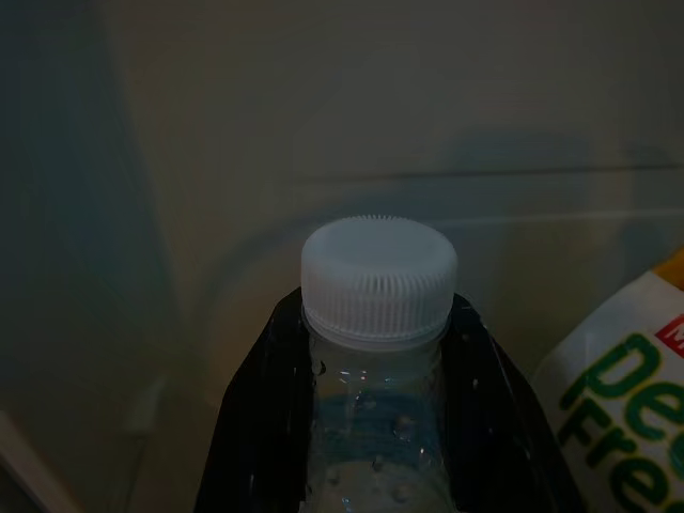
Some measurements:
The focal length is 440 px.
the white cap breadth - 0.026 m.
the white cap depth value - 0.067 m.
